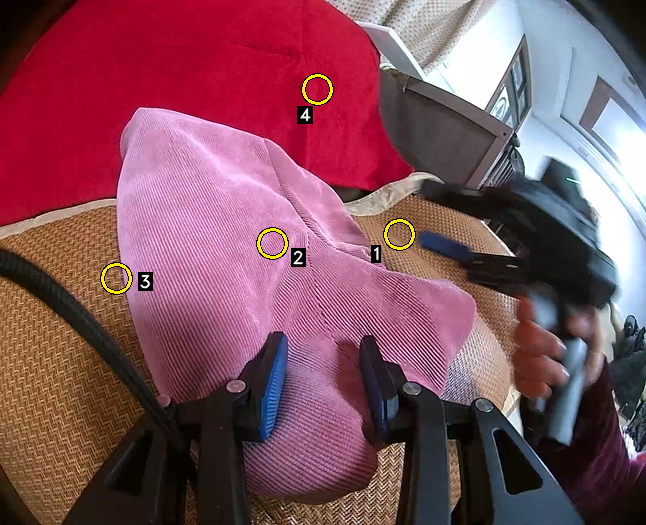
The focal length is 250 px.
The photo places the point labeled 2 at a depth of 0.152 m.
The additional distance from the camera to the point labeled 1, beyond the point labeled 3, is 0.383 m.
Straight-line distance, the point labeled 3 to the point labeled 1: 0.533 m.
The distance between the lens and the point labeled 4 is 0.420 m.
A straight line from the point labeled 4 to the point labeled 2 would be 0.466 m long.
